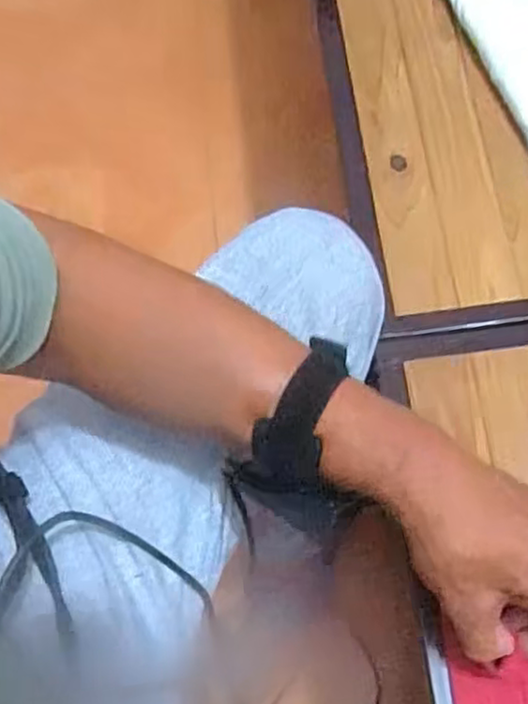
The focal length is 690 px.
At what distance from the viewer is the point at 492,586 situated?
32.2cm

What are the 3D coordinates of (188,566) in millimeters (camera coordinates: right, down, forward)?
(-50, 145, 453)

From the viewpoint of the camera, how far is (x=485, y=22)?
63.5cm

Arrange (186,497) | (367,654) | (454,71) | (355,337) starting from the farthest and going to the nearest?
(367,654) → (454,71) → (355,337) → (186,497)

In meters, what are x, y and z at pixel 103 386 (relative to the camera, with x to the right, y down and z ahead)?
(-0.079, 0.020, 0.357)

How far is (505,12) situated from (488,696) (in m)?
0.560

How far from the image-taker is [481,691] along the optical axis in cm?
40.0

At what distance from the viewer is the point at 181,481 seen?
442 mm

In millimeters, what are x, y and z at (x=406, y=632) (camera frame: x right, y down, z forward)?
(159, 315, 722)

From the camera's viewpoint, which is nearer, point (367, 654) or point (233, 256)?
point (233, 256)

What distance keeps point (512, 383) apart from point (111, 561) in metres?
0.300

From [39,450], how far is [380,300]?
253 mm

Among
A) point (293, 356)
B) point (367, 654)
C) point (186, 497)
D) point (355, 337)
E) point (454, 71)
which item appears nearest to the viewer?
point (293, 356)

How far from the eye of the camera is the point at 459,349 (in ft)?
1.717

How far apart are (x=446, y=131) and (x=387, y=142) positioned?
49mm

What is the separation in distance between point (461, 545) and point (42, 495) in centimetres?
26.4

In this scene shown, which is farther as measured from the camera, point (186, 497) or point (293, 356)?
point (186, 497)

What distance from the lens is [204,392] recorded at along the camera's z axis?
13.58 inches

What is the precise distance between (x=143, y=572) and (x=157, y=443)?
8.2 centimetres

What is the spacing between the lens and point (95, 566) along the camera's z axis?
0.423m

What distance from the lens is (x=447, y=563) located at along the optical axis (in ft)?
1.059

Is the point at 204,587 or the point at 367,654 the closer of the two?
the point at 204,587

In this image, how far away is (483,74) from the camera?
613 millimetres
